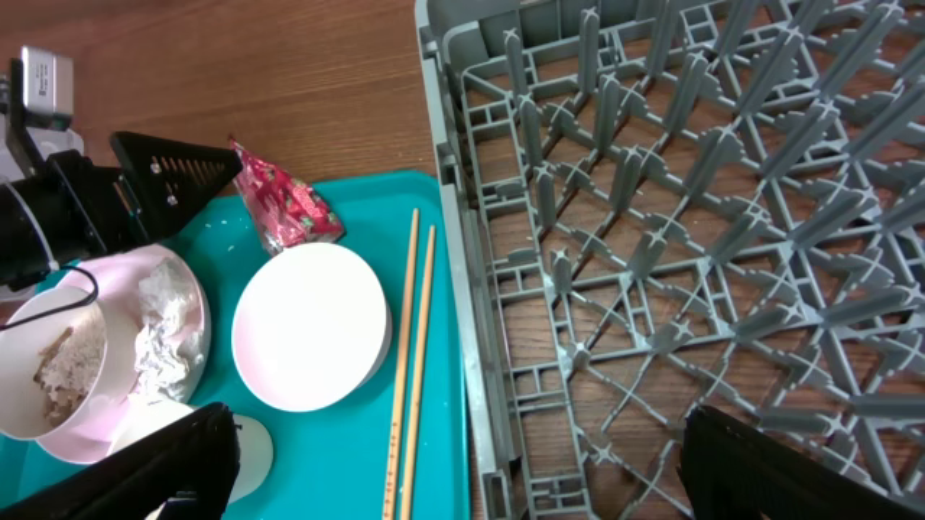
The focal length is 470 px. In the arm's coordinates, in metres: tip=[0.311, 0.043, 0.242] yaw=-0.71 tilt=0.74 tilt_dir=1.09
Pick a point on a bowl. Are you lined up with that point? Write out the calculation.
Bowl: pixel (312, 318)
Where the gripper would land if lowered vertically: (529, 408)
Error right in the image ≈ -0.167 m
Error up in the image ≈ 0.066 m
Image right, in the arm's axes = (cos(yaw), sin(yaw)) = (cos(-0.71), sin(-0.71)) = (0.758, -0.652)
Image up, in the arm's axes = (-sin(yaw), cos(yaw)) = (0.652, 0.758)
Move = error right · image right + error up · image up = -0.167 · (0.758, -0.652) + 0.066 · (0.652, 0.758) = (-0.084, 0.159) m
Goal = tip + move = (0.311, 0.043) + (-0.084, 0.159) = (0.227, 0.202) m
Length of the move = √((-0.084)² + 0.159²) = 0.180 m
Lined up (within 0.02 m)? 0.180 ≥ 0.02, so no
